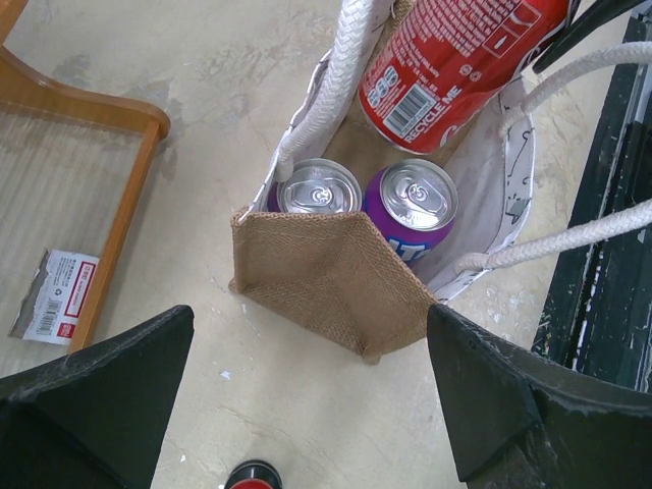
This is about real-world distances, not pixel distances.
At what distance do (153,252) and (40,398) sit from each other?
28.7cm

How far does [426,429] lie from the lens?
32.0 cm

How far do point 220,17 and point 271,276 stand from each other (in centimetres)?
32.8

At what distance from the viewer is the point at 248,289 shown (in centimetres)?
32.3

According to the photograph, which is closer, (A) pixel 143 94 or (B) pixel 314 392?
(B) pixel 314 392

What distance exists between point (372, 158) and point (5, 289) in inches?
13.20

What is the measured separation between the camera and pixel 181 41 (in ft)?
1.384

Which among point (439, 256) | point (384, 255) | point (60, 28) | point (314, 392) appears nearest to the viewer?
point (384, 255)

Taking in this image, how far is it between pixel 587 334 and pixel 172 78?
47.8cm

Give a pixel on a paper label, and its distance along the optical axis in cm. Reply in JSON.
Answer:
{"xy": [56, 295], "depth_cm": 29.2}

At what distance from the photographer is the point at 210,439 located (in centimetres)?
29.4

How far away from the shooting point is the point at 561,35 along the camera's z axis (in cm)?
17.5

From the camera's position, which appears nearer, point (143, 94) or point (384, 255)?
point (384, 255)

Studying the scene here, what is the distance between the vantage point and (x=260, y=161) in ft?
1.261

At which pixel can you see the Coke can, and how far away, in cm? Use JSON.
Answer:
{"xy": [448, 61], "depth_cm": 18.9}

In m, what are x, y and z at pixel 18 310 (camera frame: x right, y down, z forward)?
(-0.243, 0.049, 0.305)

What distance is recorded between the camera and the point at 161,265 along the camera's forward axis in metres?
0.335

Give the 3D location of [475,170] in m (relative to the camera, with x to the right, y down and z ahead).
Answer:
(0.112, -0.060, 0.307)

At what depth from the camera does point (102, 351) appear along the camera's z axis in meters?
0.097
